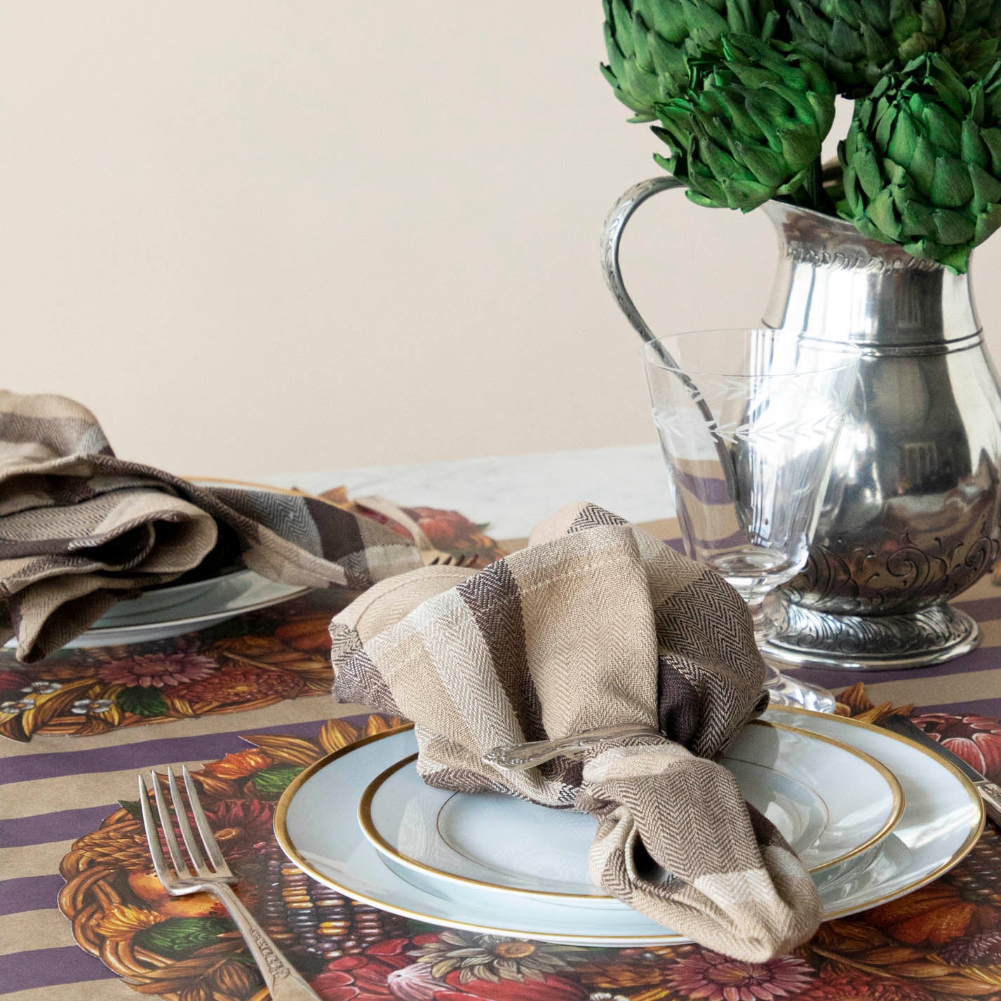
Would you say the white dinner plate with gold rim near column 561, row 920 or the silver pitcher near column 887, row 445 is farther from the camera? the silver pitcher
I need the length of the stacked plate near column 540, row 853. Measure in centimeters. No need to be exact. 27 cm
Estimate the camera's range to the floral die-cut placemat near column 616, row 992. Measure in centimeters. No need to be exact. 85 cm
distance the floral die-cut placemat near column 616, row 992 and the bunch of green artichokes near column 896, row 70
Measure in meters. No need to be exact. 0.45 m
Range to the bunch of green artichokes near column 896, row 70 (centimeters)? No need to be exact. 109 cm
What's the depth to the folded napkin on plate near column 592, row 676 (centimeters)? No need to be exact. 94 cm
